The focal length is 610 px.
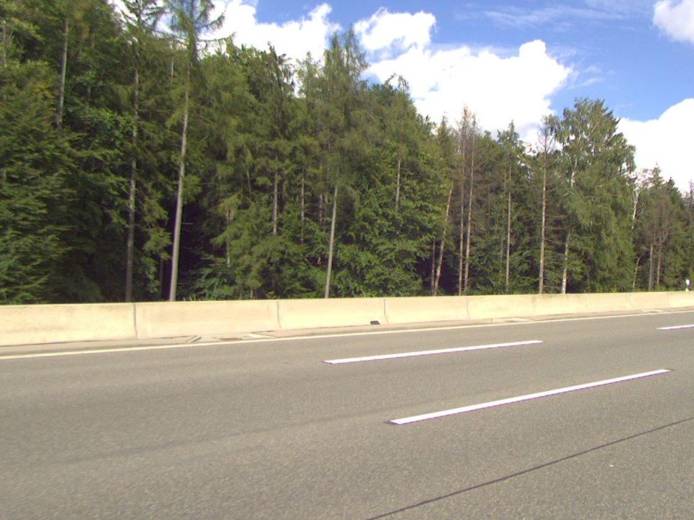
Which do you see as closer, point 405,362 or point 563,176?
point 405,362

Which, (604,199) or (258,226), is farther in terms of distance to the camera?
(604,199)

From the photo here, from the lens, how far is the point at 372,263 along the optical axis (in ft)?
165

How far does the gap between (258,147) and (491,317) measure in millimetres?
31483

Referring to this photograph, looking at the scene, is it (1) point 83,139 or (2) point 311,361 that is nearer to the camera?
(2) point 311,361

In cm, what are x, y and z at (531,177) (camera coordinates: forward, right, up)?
(6554, 2009, 861)

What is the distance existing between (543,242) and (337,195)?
2417 centimetres

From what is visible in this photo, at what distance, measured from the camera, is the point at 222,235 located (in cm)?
5729

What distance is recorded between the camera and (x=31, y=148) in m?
33.5

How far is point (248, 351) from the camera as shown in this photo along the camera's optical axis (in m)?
11.6

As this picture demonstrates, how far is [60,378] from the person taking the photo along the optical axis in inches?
338

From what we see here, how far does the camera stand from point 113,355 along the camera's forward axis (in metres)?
11.0

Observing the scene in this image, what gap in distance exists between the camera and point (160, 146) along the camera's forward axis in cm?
4742

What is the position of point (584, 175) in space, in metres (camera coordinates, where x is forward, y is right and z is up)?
(60.60, 23.94, 8.15)

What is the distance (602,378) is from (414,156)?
139ft

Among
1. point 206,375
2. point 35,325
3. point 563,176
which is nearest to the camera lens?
point 206,375

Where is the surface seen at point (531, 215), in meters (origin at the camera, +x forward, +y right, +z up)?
(66.36, 20.28, 4.74)

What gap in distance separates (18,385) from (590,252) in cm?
7284

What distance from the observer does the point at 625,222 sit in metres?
71.0

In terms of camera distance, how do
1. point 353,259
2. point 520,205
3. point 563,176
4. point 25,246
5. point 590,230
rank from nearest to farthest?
point 25,246, point 353,259, point 563,176, point 520,205, point 590,230

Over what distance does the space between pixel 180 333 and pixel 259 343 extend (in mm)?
2125

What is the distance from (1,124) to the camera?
107ft

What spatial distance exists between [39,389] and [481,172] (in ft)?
215
